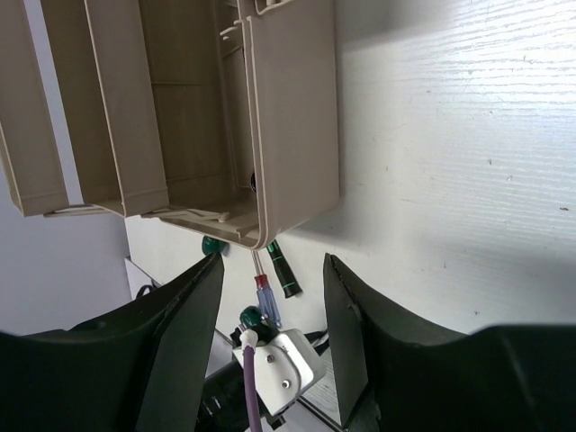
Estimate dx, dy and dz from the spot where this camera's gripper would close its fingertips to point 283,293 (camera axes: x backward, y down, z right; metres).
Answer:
(-0.303, 0.076, 0.001)

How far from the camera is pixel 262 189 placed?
0.26m

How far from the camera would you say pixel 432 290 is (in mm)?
292

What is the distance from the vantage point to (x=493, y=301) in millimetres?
257

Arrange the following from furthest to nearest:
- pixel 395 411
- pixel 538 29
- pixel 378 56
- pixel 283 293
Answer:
pixel 283 293, pixel 378 56, pixel 538 29, pixel 395 411

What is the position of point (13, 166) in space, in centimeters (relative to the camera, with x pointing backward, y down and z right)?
(-35.3, -5.6, -27.9)

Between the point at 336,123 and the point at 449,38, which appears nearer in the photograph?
the point at 449,38

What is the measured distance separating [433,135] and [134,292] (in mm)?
938

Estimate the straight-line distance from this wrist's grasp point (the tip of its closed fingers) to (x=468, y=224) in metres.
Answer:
0.18

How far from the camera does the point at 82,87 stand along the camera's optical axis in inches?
16.88

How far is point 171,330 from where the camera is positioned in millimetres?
84

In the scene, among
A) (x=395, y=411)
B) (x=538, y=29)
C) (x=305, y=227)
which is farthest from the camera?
(x=305, y=227)

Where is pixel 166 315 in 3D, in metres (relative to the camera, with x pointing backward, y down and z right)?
(-0.083, 0.022, -0.029)

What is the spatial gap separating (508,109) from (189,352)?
0.24 m

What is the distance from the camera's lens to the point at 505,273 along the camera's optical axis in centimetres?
24.7

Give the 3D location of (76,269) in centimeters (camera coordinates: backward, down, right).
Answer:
(-90.5, 12.5, -54.8)

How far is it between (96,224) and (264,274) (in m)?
0.65

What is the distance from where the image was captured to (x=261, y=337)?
0.26 m

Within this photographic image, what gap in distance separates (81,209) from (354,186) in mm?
304

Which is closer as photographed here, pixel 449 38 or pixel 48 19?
pixel 449 38

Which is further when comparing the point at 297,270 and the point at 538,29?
the point at 297,270

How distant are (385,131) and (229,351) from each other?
0.47 meters

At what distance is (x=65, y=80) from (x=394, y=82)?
38.4 cm

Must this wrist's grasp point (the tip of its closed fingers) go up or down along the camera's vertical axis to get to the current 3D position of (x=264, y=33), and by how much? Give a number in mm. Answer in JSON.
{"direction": "up", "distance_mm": 144}

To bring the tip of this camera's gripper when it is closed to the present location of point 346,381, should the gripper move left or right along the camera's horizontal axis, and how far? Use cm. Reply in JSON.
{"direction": "right", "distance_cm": 2.2}

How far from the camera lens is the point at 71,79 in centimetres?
42.2

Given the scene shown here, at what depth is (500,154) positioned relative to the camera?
9.16 inches
